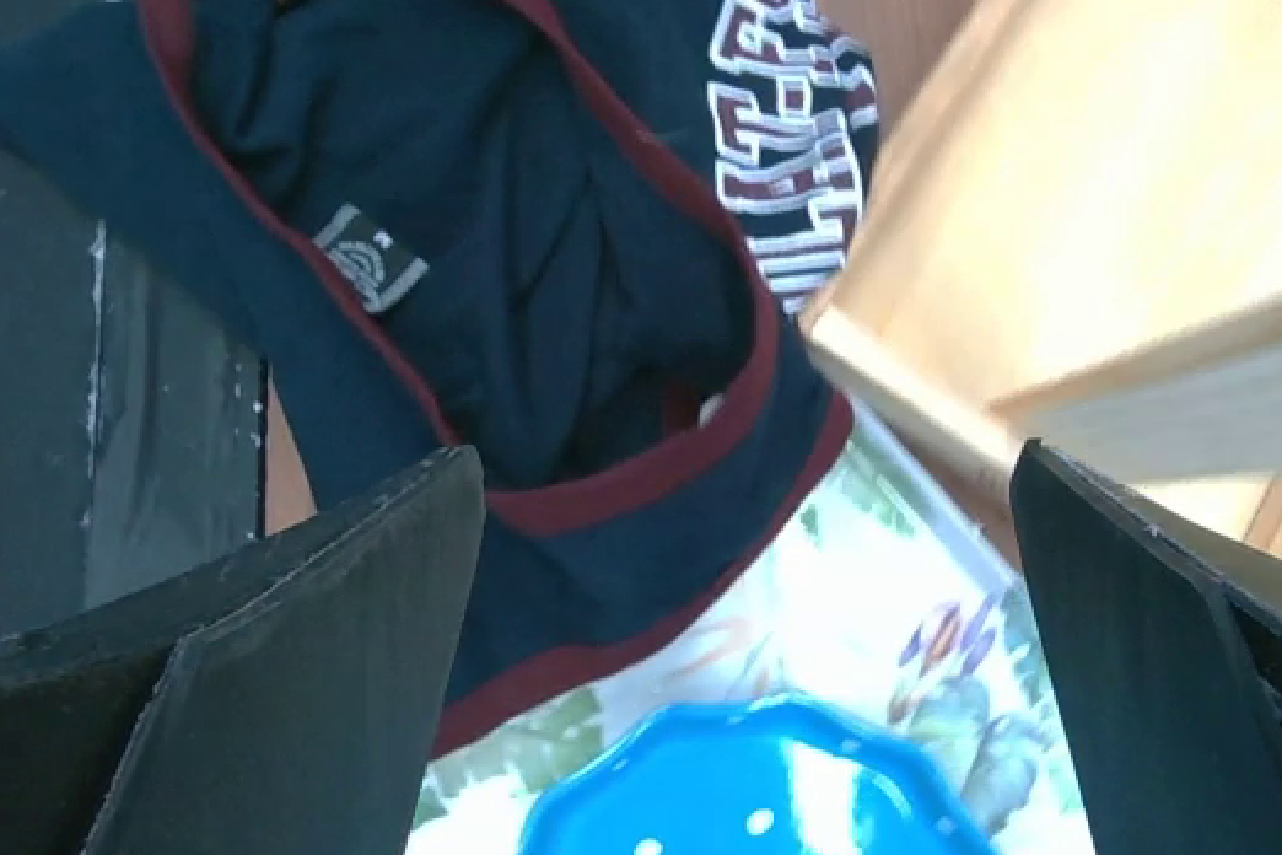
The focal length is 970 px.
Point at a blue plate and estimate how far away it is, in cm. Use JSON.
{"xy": [765, 814], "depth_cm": 35.8}
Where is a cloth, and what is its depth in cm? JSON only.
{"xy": [480, 104], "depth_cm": 35.0}
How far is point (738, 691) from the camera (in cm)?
37.6
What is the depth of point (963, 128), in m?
0.430
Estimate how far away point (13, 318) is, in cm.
37.2
